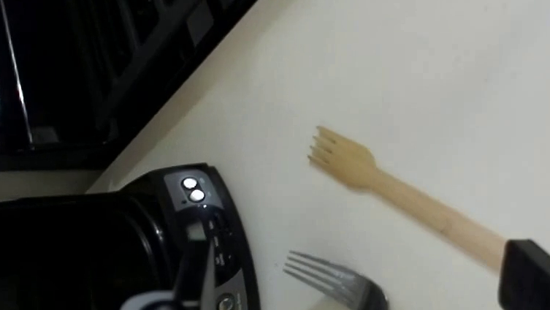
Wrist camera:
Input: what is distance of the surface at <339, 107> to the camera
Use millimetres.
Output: about 349 mm
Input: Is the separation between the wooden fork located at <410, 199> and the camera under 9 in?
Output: no
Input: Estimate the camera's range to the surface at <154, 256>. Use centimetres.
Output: about 41.1 cm
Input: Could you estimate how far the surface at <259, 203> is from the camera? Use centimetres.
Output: about 40.7 cm
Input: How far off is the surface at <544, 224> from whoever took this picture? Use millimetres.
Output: about 254 mm
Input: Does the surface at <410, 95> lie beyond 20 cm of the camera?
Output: yes
